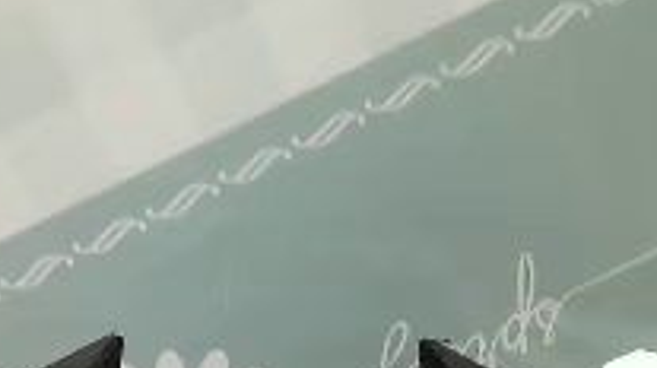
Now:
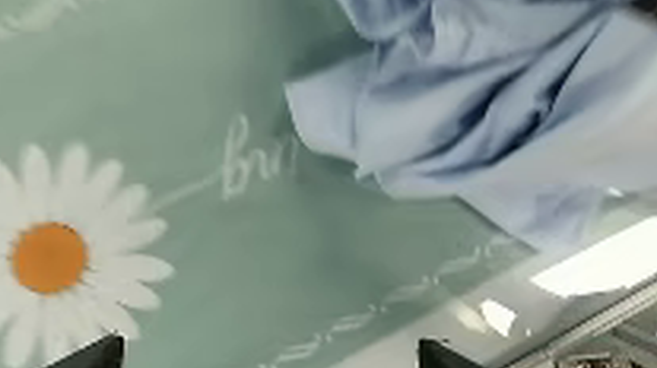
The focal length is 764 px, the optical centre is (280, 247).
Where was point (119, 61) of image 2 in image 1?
[269, 263]
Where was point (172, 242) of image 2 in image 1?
out of view
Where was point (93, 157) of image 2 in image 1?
[234, 366]
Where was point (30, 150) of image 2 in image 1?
[167, 356]
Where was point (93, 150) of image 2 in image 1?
[234, 357]
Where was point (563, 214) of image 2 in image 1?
out of view
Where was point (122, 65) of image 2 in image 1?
[272, 266]
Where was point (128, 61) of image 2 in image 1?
[279, 263]
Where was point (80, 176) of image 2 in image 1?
out of view
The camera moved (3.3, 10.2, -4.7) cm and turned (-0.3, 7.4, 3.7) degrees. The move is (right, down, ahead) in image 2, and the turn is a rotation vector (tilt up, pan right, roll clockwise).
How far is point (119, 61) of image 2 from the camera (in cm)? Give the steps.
Same point in image 1: (269, 263)
Lens distortion: small
Corrected for the turn = (269, 263) rotated by (0.3, -7.4, -3.7) degrees = (171, 263)
Parallax in y = 263 - 61 = 202 px
Pixels from centre = 263 - 247 = 16 px
Depth = (focal length * move down - pixels from centre * move ahead) / parallax = (764 * 10.2 - 16 * (-4.7)) / 202 = (7792.8 - (-75.2)) / 202 = 7868 / 202 = 39.0 cm
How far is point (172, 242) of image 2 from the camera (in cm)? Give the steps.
Same point in image 1: out of view, so can't triangulate
Estimated depth ~ 40.5 cm
